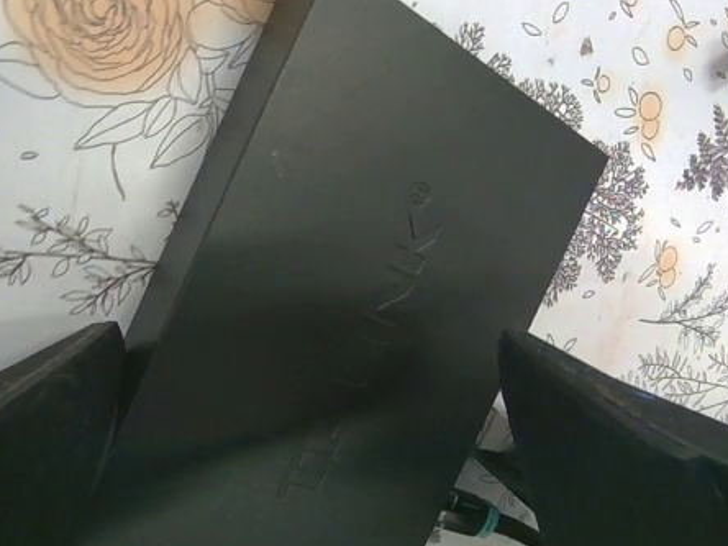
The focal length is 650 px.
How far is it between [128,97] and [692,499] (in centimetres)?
13.0

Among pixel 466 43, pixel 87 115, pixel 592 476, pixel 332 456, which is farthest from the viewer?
pixel 466 43

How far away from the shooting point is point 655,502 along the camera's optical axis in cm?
8.5

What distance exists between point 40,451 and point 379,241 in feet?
0.278

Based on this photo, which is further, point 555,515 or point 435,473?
point 435,473

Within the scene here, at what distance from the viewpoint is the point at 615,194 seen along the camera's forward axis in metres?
0.228

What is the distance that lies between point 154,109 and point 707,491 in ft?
0.422

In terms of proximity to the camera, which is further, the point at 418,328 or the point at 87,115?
the point at 418,328

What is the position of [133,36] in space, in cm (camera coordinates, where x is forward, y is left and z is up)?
(14.0, 5.2, 5.3)

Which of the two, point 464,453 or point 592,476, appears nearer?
point 592,476

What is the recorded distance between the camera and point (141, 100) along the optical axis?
14.4 cm

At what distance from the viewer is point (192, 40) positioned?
14.6cm

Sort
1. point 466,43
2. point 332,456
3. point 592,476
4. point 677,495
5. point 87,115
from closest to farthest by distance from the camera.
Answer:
point 677,495 < point 592,476 < point 87,115 < point 332,456 < point 466,43

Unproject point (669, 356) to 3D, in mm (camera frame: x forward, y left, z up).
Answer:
(267, -122, -33)

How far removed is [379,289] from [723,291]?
18.5cm

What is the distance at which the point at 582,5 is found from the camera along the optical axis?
20.0 cm

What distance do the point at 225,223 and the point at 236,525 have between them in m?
0.074

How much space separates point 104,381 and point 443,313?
0.276 ft

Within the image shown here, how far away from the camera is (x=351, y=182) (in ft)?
0.477

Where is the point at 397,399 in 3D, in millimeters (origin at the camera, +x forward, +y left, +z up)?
(167, -8, -32)

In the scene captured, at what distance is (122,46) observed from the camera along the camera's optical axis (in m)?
0.139

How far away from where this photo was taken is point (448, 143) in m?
0.156

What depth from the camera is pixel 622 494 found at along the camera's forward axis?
9.4 cm
